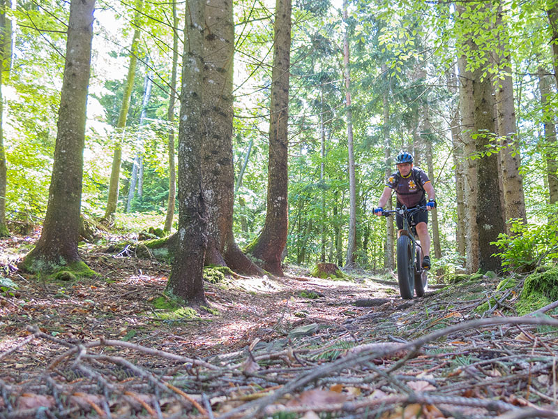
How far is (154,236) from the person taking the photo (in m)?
9.88

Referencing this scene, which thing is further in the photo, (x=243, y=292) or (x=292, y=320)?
(x=243, y=292)

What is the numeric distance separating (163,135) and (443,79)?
38.1 ft

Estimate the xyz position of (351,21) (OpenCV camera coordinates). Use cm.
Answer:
(364, -935, 1772)

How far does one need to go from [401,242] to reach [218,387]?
14.5ft

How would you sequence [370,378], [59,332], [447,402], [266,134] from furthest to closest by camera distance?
[266,134] > [59,332] > [370,378] > [447,402]

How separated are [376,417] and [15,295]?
4951 millimetres

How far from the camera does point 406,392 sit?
1.11 metres

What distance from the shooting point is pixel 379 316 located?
4004 millimetres

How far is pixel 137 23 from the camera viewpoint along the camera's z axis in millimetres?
9992

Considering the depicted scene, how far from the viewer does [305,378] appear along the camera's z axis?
1.03 meters

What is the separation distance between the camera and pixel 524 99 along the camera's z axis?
62.2ft

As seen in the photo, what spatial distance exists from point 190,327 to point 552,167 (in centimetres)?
745

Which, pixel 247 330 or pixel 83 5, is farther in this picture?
pixel 83 5

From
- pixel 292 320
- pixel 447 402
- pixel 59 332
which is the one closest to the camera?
pixel 447 402

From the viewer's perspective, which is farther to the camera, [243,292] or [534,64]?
[534,64]

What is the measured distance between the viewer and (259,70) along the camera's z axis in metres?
12.3

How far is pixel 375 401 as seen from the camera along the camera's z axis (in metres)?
1.01

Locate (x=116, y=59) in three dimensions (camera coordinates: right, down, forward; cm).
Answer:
(-656, -602, 1428)

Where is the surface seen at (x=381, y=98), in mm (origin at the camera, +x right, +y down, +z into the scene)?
(5142, -5525, 17734)

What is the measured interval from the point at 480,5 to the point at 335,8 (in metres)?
14.5

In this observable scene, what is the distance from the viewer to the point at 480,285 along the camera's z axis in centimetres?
486

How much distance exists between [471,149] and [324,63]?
46.3ft
